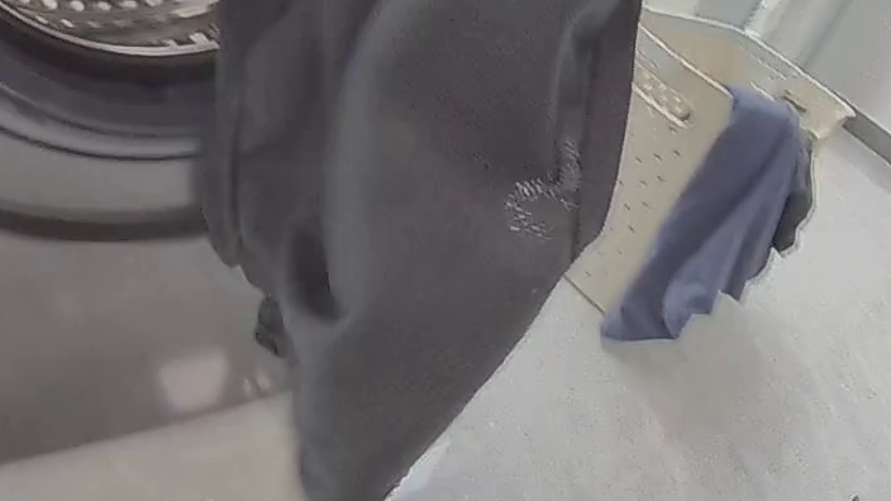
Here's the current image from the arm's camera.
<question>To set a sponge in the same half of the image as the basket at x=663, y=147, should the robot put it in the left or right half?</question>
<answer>right</answer>
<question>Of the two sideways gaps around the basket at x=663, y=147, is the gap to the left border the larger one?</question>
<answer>yes</answer>
